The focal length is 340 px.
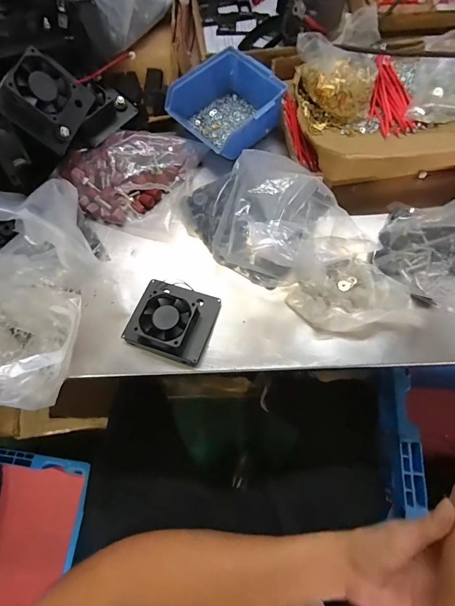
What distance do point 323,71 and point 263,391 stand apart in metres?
0.855

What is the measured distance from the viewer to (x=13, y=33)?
1.277 ft

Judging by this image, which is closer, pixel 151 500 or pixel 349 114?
pixel 349 114

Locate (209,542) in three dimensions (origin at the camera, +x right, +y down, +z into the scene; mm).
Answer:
(-18, 237, 337)

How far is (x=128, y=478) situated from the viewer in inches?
24.25

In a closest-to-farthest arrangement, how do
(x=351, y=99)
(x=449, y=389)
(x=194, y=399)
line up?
(x=351, y=99) → (x=449, y=389) → (x=194, y=399)

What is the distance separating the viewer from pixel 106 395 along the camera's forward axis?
72.5 cm

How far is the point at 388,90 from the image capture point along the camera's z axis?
502mm

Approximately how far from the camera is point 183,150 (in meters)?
0.500

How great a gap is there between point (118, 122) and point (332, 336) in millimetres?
426

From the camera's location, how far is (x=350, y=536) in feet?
1.071

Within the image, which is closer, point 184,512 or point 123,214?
point 123,214

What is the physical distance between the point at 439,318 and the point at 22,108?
573 millimetres

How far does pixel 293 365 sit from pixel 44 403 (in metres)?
0.284

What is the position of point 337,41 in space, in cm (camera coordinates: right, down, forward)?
(16.2, -38.6, 50.3)

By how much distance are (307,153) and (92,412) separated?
2.123 ft

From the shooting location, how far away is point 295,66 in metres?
0.521

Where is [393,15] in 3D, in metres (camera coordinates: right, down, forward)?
(0.267, -0.462, 0.548)

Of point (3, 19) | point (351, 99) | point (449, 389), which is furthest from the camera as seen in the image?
point (449, 389)

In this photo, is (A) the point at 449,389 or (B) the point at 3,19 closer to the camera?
(B) the point at 3,19

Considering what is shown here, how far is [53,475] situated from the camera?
107.3cm

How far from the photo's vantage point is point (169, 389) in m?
1.053

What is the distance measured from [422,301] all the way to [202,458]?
0.834 m
